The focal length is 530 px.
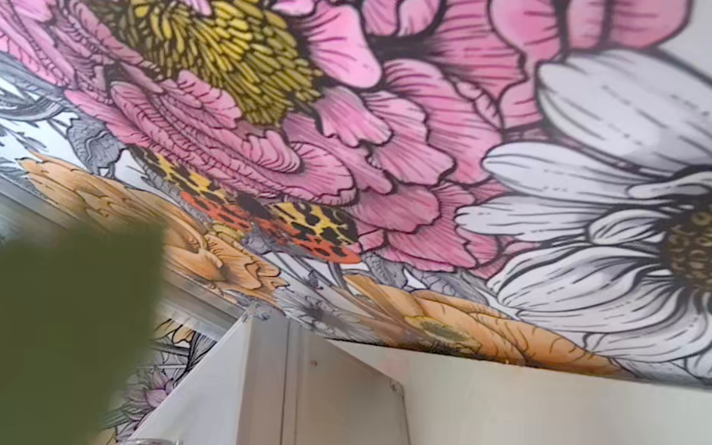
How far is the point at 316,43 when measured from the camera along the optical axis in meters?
0.18

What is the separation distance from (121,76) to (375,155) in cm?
13.0

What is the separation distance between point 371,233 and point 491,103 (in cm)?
14.8

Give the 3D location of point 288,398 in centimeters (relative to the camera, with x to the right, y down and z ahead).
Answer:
(-4.5, 11.6, 37.9)

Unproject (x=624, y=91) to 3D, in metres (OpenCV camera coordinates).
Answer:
(0.075, -0.034, 0.138)

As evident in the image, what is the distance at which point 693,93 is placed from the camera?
0.13 meters

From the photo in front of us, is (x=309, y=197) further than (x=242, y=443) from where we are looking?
No

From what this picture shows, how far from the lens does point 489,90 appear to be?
0.16m

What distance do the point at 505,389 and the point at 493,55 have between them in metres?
0.29

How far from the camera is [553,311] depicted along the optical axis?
28.7cm

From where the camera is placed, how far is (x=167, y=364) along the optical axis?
0.68 m

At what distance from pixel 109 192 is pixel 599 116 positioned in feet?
1.38

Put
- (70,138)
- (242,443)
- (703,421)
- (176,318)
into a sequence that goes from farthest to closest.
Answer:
(176,318)
(70,138)
(242,443)
(703,421)

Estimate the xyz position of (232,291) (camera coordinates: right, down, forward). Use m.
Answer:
(-0.136, 0.075, 0.631)

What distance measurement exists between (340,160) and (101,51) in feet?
0.38

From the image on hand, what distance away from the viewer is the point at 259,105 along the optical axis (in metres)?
0.23

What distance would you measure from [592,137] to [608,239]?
0.202 ft

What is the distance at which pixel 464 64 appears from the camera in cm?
15.9

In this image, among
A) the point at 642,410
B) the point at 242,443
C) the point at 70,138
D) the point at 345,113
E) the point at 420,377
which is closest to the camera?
the point at 345,113

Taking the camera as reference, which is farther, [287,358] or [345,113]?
[287,358]

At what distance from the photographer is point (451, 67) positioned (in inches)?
6.39

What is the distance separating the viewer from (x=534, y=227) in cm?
21.9

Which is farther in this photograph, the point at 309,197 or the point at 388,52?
the point at 309,197
